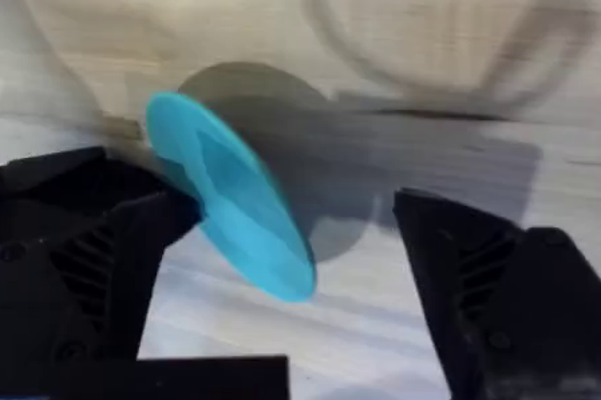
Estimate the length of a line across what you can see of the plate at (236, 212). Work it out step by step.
True span ≈ 11.1 cm
Opposite edges: (161, 93), (304, 300)
Apparent span = √((304 - 161)² + (300 - 93)²) = 252 px
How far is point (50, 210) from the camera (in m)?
0.22
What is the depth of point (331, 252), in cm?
25.3
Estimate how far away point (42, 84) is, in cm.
28.2
